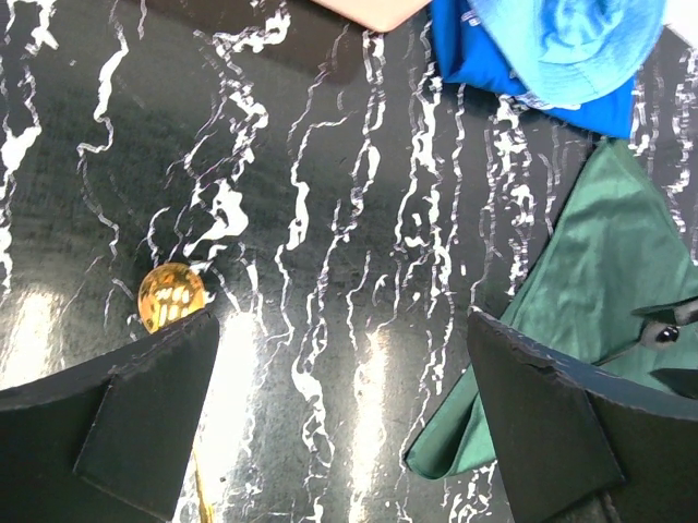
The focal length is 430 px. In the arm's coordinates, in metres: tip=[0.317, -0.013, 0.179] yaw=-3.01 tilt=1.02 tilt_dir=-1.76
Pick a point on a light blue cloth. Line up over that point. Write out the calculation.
Light blue cloth: pixel (573, 51)
Going straight down, the gripper lands at: (234, 307)
Error right in the image ≈ 0.330 m
Error up in the image ≈ 0.266 m
Image right, in the arm's axes = (cos(yaw), sin(yaw)) = (cos(-3.01), sin(-3.01)) = (-0.991, -0.131)
Image up, in the arm's axes = (-sin(yaw), cos(yaw)) = (0.131, -0.991)
Move = error right × image right + error up × image up = 0.330 × (-0.991, -0.131) + 0.266 × (0.131, -0.991) = (-0.292, -0.307) m
Goal = tip + move = (0.317, -0.013) + (-0.292, -0.307) = (0.025, -0.320) m
Distance to move = √((-0.292)² + (-0.307)²) = 0.424 m
Lined up to begin with (within 0.02 m)? 0.424 ≥ 0.02, so no
